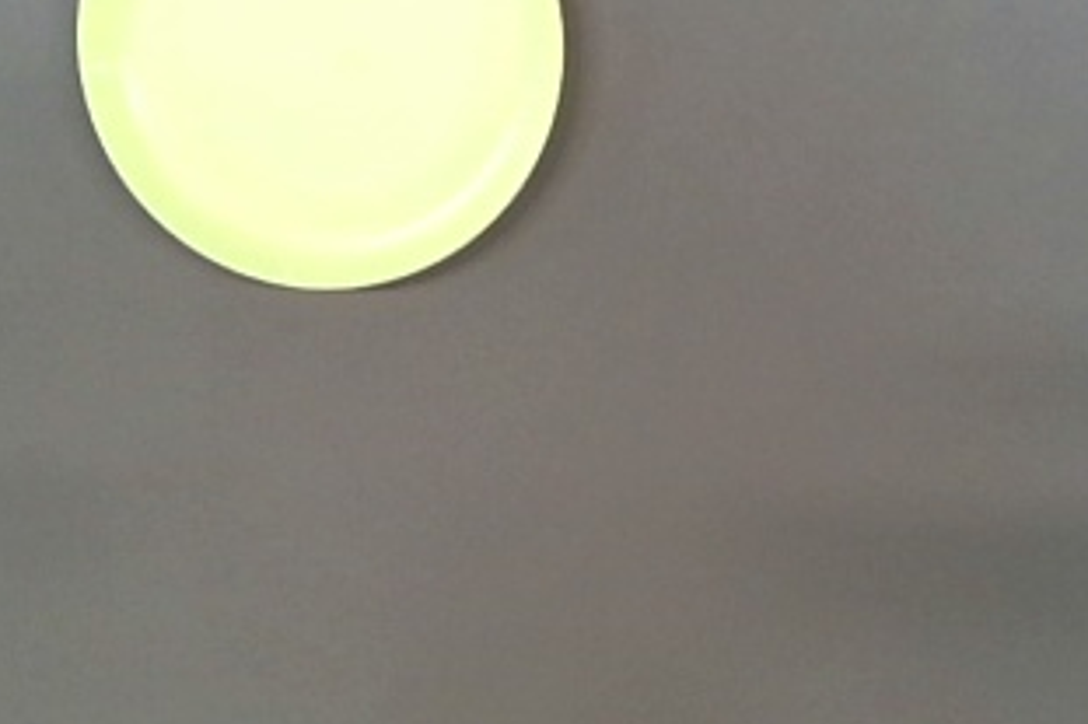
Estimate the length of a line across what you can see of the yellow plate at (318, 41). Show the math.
Actual size: about 18.5 cm
Edges: (78, 41), (561, 41)
Size in pixels = 561 - 78 = 483 px
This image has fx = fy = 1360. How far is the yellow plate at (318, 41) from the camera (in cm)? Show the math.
Depth = focal length * actual size / size in pixels = 1360 * 18.5 / 483 = 52.1 cm
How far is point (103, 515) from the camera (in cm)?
56.9
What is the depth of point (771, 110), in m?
0.529
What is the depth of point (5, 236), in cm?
54.7
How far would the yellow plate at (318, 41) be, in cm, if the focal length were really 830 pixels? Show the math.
Depth = focal length * actual size / size in pixels = 830 * 18.5 / 483 = 31.8 cm
